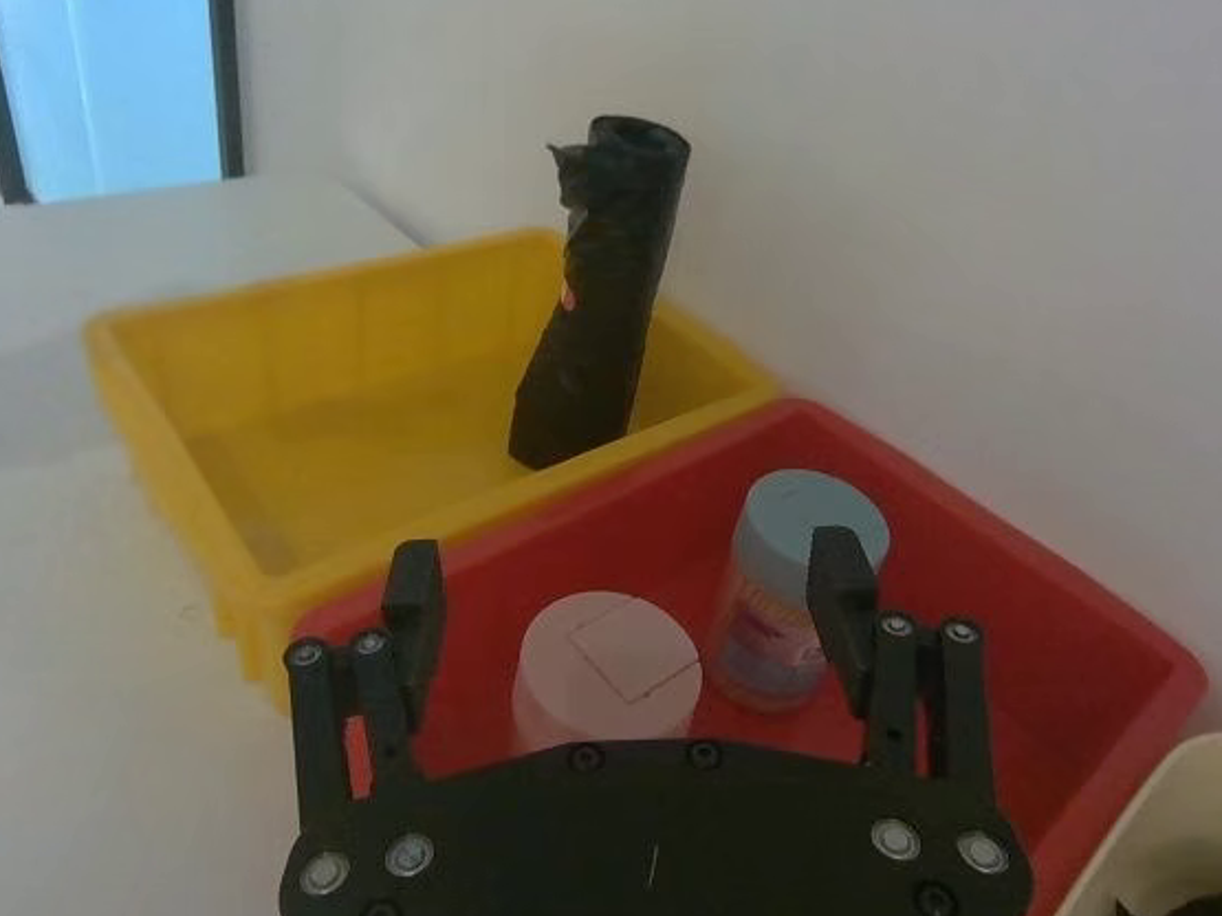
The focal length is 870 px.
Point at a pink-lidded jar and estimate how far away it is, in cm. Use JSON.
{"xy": [608, 674], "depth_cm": 22.3}
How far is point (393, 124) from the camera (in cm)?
60.4
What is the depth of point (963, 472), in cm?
33.7
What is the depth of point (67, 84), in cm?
152.8
